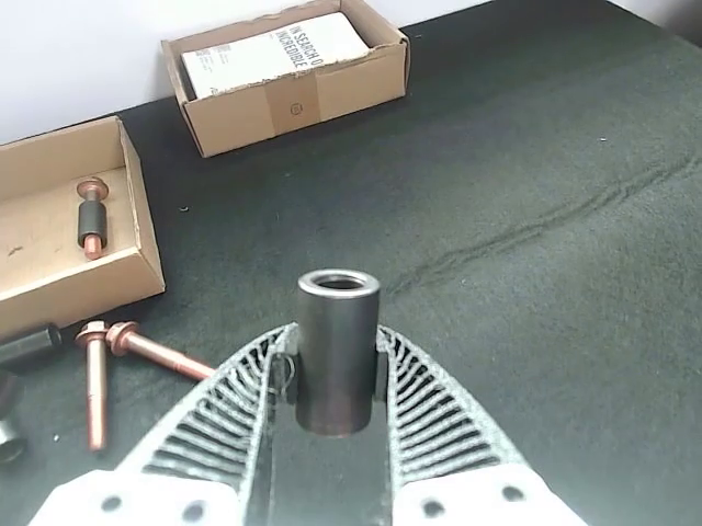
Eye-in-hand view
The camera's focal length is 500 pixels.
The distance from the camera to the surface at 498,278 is 12.1 inches.
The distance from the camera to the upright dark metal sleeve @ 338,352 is 4.6 inches.
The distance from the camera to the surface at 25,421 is 11.2 inches.
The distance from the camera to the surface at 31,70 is 17.2 inches.
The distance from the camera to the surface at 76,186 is 16.1 inches.
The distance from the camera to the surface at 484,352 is 10.9 inches.
